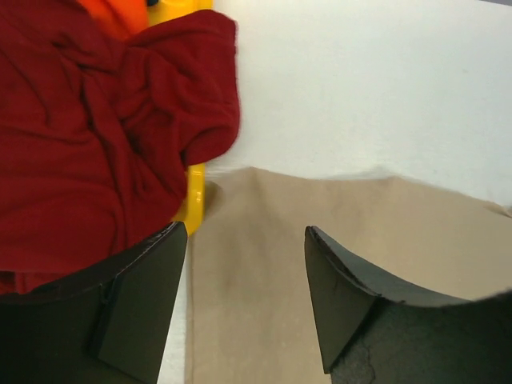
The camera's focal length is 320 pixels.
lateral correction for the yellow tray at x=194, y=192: left
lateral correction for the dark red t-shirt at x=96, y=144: left
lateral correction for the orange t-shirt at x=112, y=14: left
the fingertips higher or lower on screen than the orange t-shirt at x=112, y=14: lower
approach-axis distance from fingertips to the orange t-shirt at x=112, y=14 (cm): 18.5
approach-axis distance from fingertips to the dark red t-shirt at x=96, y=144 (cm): 9.2
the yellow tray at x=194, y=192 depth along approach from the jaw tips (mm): 77
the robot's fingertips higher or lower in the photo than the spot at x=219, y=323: higher
